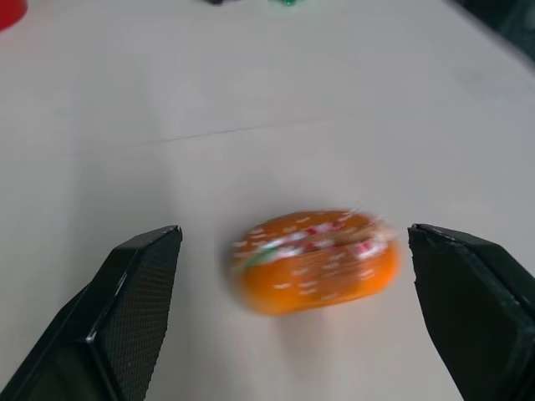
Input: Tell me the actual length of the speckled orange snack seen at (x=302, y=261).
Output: 78 millimetres
